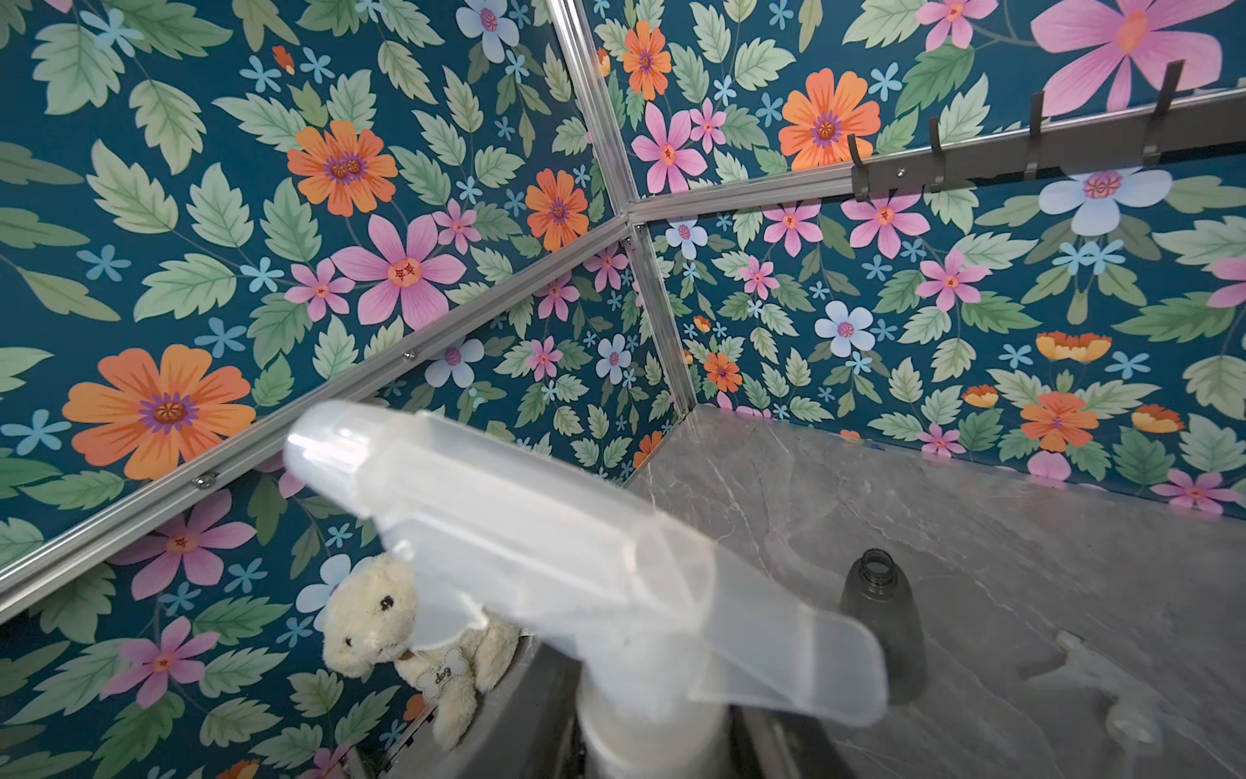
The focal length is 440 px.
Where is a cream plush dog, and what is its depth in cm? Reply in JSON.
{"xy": [374, 604], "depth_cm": 49.4}
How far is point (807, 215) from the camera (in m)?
0.60
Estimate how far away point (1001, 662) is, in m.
0.42
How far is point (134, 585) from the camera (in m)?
0.41
